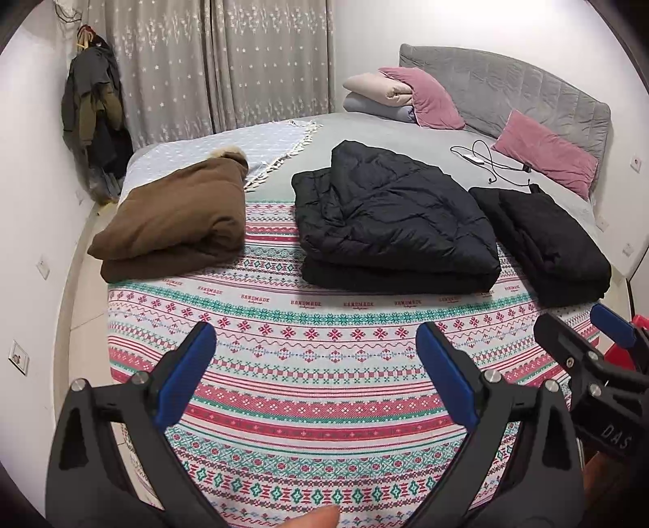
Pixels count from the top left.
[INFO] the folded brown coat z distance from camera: 32.5cm
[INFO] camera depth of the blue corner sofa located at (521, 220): blue corner sofa not found
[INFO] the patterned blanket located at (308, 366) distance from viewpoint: 25.0cm
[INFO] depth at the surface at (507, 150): 103.5cm
